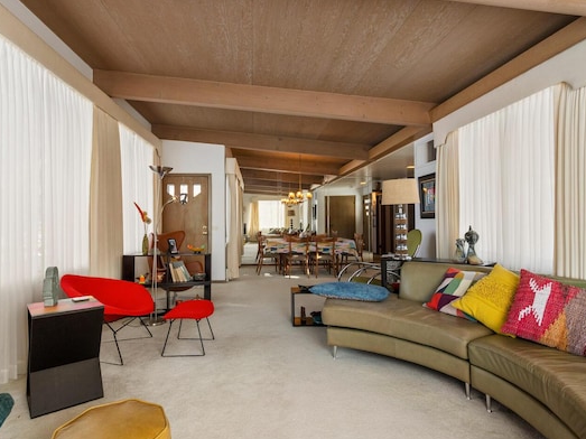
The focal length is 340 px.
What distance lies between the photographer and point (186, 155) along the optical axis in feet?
22.4

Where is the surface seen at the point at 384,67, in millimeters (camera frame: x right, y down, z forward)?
(1052, -1754, 3944)

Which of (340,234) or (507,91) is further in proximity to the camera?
(340,234)

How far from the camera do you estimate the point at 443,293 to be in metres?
3.06

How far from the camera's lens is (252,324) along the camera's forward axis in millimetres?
4084

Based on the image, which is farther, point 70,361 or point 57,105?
point 57,105

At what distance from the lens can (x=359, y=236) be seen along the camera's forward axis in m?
8.57

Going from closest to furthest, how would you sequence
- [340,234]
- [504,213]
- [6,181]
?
[6,181], [504,213], [340,234]

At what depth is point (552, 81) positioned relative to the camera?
3075 millimetres

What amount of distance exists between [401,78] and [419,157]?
1.86m

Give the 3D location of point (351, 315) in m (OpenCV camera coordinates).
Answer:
(0.51, 0.85, 3.03)

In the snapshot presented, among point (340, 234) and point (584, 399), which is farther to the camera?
point (340, 234)

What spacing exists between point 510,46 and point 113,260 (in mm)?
5036

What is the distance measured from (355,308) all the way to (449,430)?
117cm

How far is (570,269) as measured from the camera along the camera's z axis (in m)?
2.85

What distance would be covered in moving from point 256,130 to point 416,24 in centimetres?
447

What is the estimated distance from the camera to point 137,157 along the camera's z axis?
5.44 metres

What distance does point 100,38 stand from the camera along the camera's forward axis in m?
3.42

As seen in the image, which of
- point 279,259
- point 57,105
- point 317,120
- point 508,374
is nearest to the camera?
point 508,374

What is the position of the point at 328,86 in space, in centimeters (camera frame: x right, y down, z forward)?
(48, -180, 460)

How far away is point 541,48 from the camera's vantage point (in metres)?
3.17

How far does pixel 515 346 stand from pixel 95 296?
334 centimetres

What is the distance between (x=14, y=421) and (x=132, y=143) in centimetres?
413
